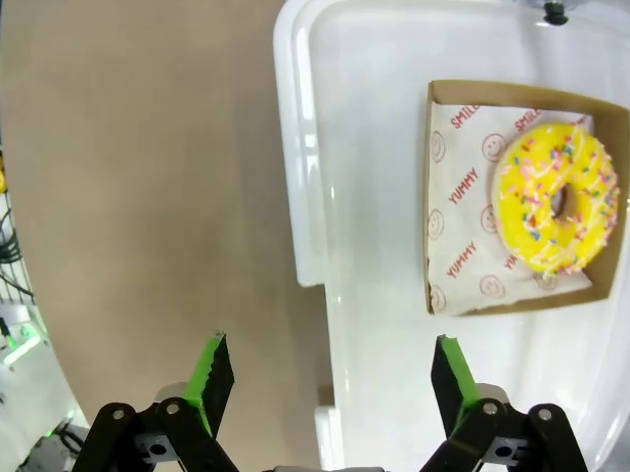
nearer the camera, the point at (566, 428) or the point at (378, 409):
the point at (566, 428)
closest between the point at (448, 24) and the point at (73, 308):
the point at (448, 24)
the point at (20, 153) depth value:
232 mm
